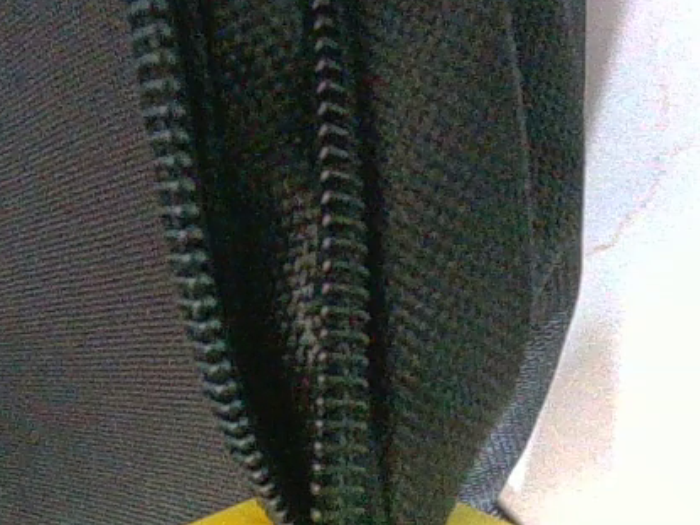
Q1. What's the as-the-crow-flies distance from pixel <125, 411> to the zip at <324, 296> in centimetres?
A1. 11.5 cm.

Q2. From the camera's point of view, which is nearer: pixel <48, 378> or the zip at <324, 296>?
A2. The zip at <324, 296>.

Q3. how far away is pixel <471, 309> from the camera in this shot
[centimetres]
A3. 7.9 cm.

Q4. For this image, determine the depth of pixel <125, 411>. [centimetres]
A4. 16.9 cm.

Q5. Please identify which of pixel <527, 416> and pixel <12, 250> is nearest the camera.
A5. Pixel <527, 416>.

